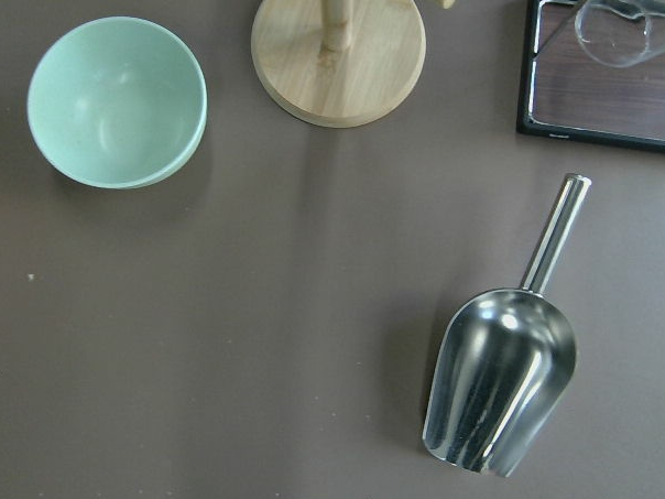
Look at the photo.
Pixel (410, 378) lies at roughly 410 millimetres from the camera.
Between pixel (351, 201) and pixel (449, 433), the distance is 199 millimetres.
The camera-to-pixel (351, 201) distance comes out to 427 millimetres.
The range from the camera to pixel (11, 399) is 407 millimetres.
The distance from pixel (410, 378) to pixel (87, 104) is 344 millimetres.
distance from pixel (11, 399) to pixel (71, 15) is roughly 330 millimetres
